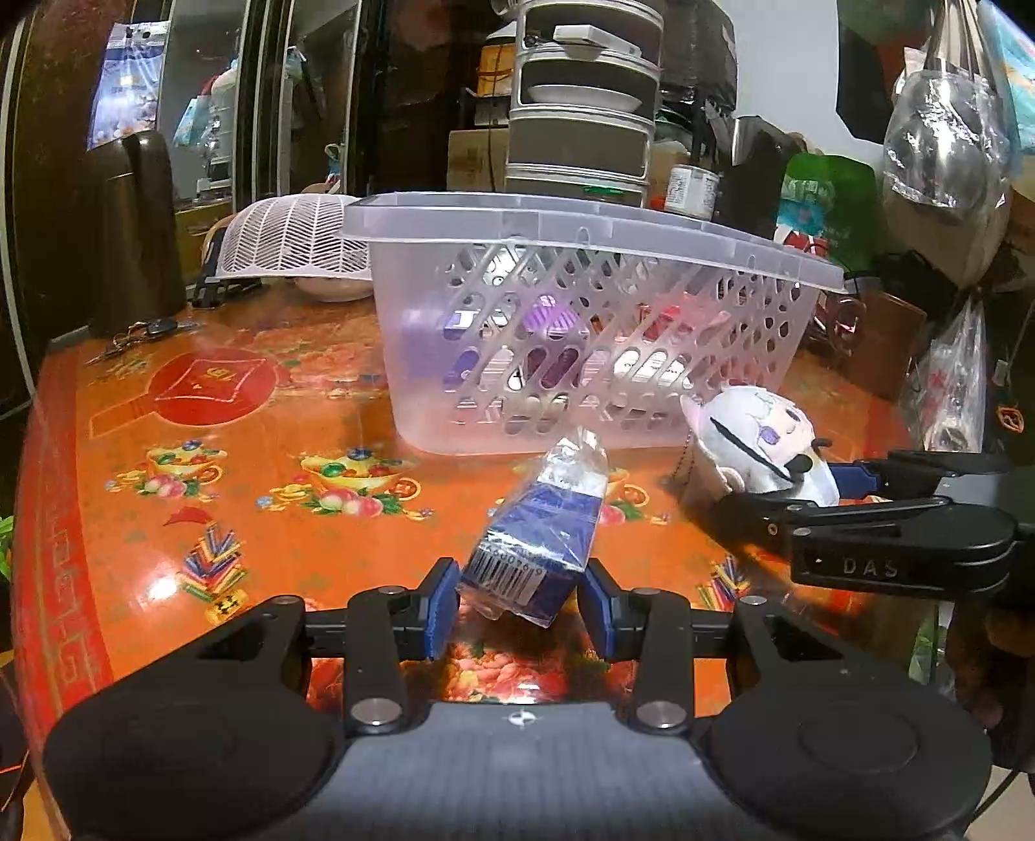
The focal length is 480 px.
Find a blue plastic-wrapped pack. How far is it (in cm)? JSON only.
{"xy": [541, 531], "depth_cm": 14.2}
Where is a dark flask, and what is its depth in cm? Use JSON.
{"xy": [140, 227], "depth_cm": 39.6}
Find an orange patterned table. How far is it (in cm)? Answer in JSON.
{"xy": [195, 518], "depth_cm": 20.0}
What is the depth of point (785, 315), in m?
0.236
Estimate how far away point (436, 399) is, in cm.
23.5
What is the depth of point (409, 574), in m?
0.191
